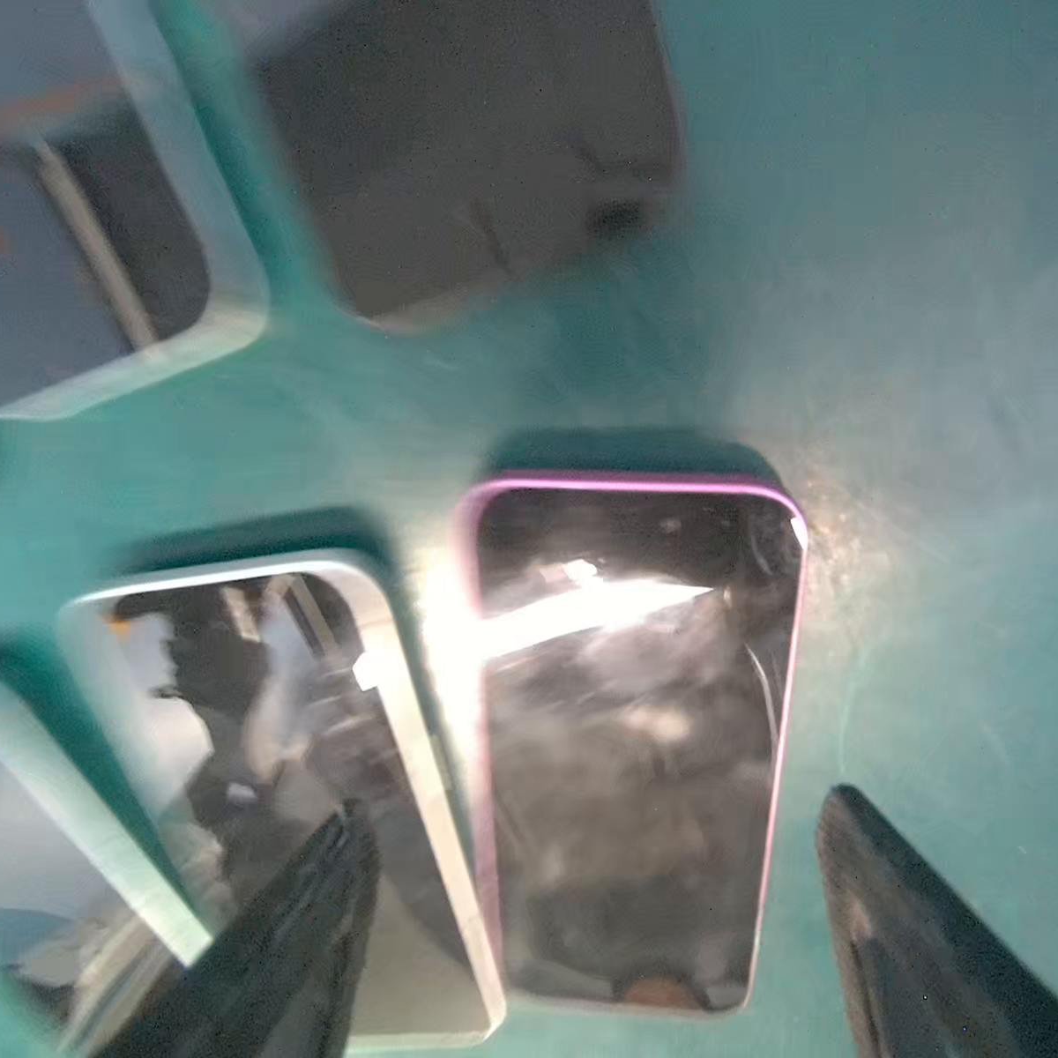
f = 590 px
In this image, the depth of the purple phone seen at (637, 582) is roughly 134 millimeters.
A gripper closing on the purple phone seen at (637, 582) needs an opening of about 75 millimeters.
